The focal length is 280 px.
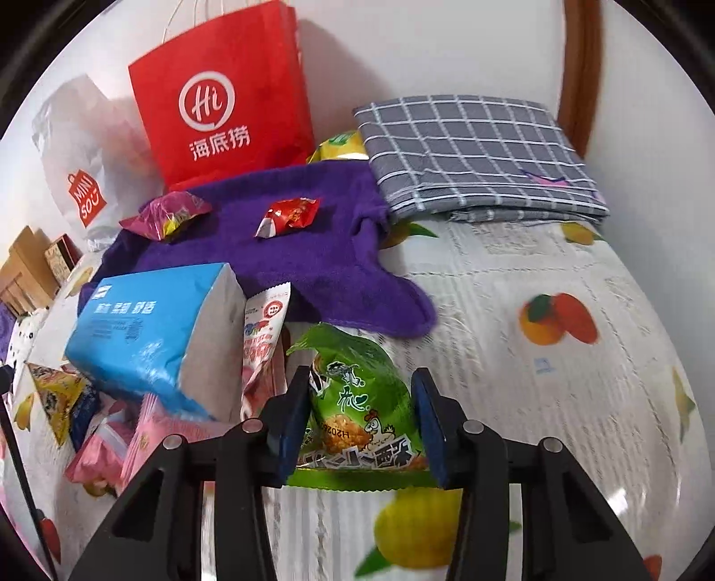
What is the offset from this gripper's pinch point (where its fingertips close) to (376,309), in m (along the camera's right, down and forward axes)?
(0.007, -0.034, 0.044)

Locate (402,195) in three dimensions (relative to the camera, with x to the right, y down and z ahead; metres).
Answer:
(0.037, -0.103, 0.245)

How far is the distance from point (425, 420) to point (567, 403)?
0.12 meters

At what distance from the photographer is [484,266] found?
21.6 centimetres

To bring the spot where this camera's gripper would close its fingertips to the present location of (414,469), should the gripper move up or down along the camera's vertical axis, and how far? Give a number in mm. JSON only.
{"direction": "down", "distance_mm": 28}

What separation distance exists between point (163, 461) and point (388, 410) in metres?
0.08

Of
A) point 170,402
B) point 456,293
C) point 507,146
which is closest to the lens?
point 170,402

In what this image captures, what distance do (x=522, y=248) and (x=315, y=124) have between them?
0.35 m

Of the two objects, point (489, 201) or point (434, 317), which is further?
point (489, 201)

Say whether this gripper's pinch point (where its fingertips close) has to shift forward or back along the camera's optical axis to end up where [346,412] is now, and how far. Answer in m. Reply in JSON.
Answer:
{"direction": "back", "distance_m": 0.037}

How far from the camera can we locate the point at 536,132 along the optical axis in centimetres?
30.0

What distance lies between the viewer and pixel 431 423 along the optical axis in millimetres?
85

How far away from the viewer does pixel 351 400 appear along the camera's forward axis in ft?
0.30

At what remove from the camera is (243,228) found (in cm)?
27.6

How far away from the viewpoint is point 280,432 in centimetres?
7.3

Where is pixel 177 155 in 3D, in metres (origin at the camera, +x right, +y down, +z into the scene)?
(-0.261, -0.209, 0.279)

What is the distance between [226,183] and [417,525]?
0.40 m

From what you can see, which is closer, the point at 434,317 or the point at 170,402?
the point at 170,402

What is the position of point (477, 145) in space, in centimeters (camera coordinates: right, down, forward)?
(15.2, -20.9, 29.7)

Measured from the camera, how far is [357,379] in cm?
9.4

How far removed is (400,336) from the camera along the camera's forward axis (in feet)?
0.58

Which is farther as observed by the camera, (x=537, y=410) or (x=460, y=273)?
(x=460, y=273)

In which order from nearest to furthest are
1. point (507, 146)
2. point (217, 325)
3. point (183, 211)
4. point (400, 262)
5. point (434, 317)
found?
point (217, 325), point (434, 317), point (400, 262), point (183, 211), point (507, 146)

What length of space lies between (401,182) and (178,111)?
0.31m

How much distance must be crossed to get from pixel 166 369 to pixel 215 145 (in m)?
0.31

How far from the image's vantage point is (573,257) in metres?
0.22

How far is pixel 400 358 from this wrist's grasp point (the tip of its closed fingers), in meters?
0.04
